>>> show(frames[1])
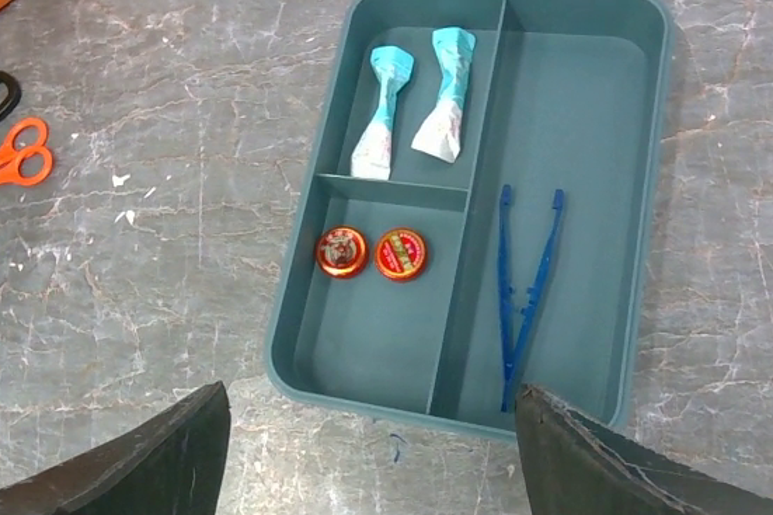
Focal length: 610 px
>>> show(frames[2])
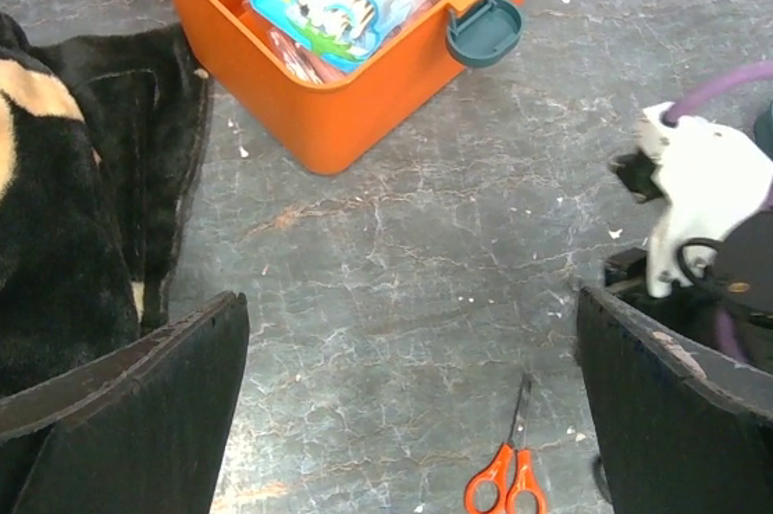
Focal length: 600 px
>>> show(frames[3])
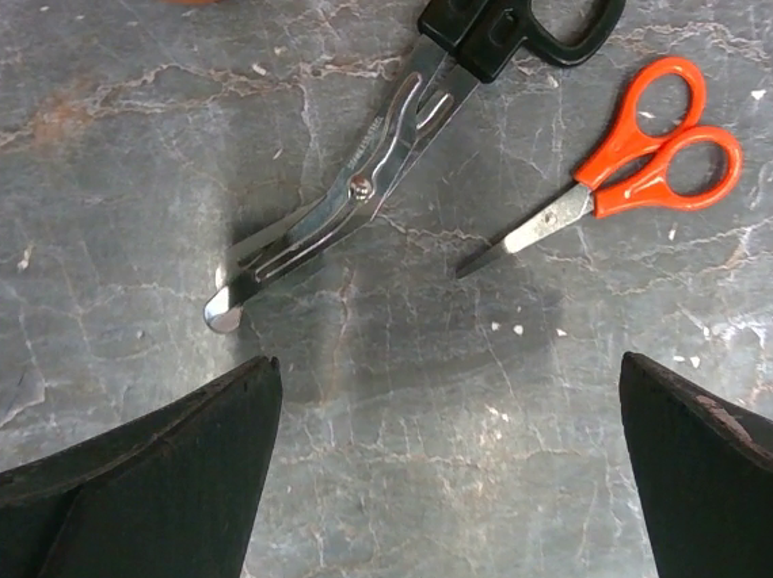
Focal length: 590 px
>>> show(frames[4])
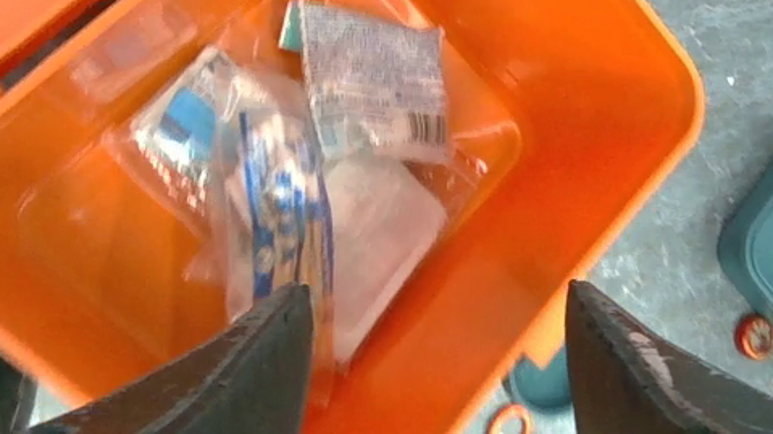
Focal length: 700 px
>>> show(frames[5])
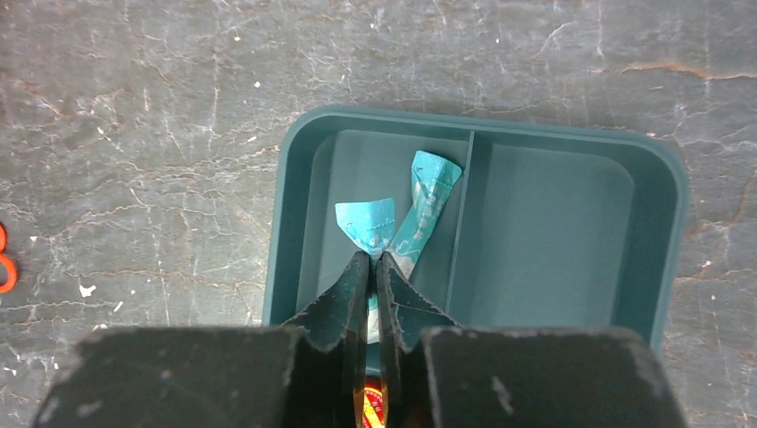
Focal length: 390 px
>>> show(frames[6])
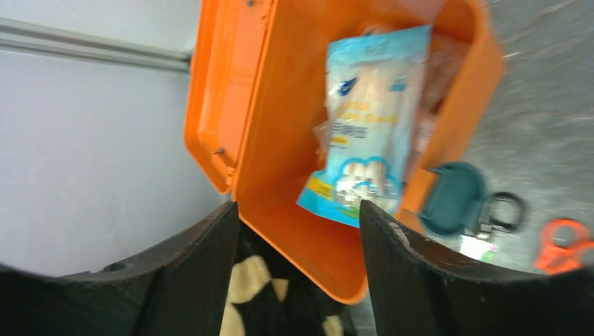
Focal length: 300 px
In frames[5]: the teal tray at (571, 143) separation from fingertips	0.09 m
